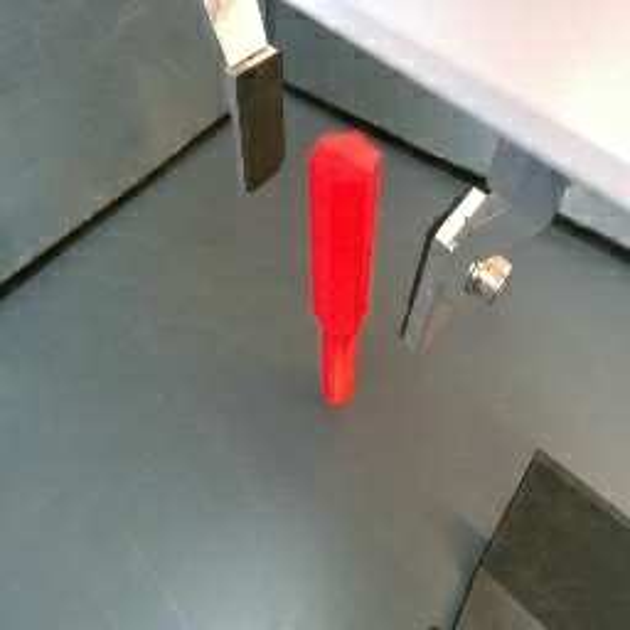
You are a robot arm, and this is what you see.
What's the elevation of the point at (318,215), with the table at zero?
It's 87 mm up.
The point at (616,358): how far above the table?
Its height is 0 mm.
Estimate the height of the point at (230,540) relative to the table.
Its height is 0 mm.
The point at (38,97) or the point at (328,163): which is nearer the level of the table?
The point at (38,97) is lower.
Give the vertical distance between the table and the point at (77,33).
It's 68 mm up.
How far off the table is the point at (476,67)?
Its height is 135 mm.
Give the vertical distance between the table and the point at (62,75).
It's 57 mm up.
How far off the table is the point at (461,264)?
Its height is 88 mm.
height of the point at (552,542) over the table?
Its height is 24 mm.
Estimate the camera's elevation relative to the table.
The camera is at 167 mm.
